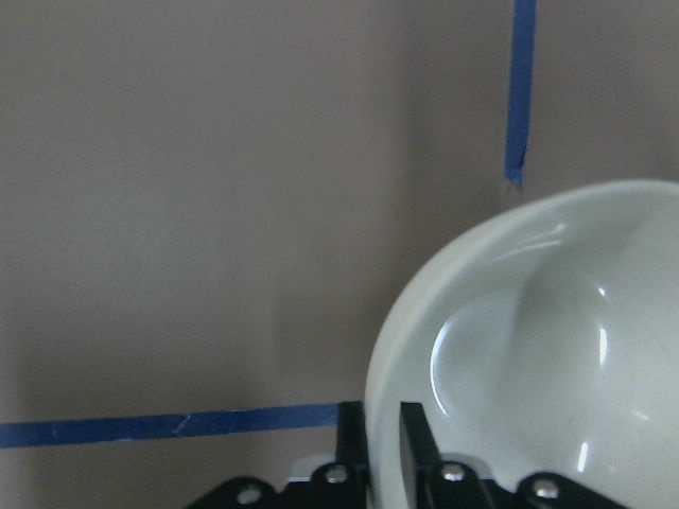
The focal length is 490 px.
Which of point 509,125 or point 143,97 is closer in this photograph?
point 143,97

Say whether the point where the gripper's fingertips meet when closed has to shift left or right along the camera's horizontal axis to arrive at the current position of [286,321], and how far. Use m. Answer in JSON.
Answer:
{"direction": "left", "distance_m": 0.035}

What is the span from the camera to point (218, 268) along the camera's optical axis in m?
0.193

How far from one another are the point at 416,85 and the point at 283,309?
10.4 centimetres

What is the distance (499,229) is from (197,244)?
0.372 ft

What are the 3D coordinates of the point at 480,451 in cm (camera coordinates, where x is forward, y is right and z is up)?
(20.3, 5.7, -8.0)

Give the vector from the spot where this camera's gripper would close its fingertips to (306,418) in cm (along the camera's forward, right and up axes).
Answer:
(4.6, -2.8, -1.0)

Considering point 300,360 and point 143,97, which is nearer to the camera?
point 143,97

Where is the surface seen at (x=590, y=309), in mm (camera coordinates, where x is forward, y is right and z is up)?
(200, 101, -21)

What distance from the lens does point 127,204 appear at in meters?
0.184

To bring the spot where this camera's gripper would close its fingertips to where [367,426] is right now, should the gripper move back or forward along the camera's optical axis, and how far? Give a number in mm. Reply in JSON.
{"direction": "back", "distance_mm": 18}

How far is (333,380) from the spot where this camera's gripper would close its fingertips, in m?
0.049

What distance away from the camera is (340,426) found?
0.141 metres

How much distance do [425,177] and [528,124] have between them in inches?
1.95

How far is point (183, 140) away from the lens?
7.27 inches

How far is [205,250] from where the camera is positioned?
191mm

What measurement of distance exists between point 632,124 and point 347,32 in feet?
0.425

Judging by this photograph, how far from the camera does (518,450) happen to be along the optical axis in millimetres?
202

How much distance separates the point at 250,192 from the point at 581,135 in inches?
5.57

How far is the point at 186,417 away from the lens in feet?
0.647

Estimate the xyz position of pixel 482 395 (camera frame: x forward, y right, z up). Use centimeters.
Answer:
(20.0, 5.7, -5.6)

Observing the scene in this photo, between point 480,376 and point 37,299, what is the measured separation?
0.570 ft

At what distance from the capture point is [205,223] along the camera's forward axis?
190 mm

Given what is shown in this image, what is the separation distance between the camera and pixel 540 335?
202mm

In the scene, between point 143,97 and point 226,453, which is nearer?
point 143,97
